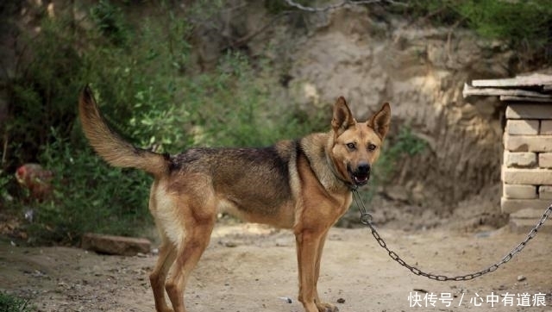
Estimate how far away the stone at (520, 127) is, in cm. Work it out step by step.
Endpoints: (505, 127), (539, 127)
Actual size ≈ 39.0 cm
Size in pixels = 539 - 505 = 34 px
Focal length ≈ 760 px
Distance from the camera = focal length * actual size / size in pixels = 760 * 39.0 / 34 = 871.8 cm
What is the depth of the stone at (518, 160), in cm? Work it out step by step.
Endpoints: (503, 159), (537, 160)
Actual size ≈ 40.0 cm
Size in pixels = sqrt((537 - 503)^2 + (160 - 159)^2) = 34 px
Distance from the camera = focal length * actual size / size in pixels = 760 * 40.0 / 34 = 894.1 cm
